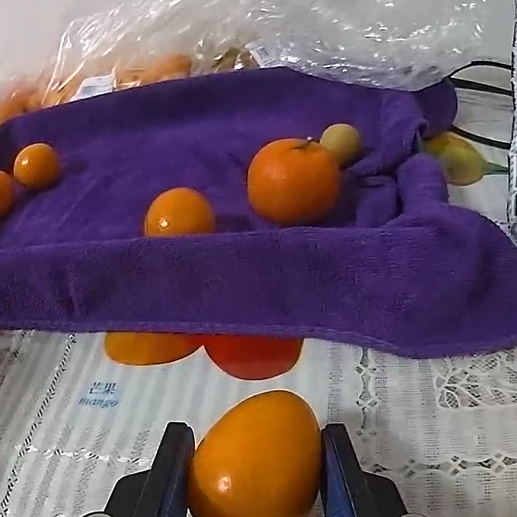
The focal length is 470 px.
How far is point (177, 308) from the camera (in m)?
0.179
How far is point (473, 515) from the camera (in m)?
0.114
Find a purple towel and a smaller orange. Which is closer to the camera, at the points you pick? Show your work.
Purple towel: pixel (400, 271), depth: about 14.7 cm
Smaller orange: pixel (180, 209), depth: about 19.3 cm
Depths: 14.7 < 19.3
Closer to the camera: purple towel
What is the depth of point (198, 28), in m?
0.378
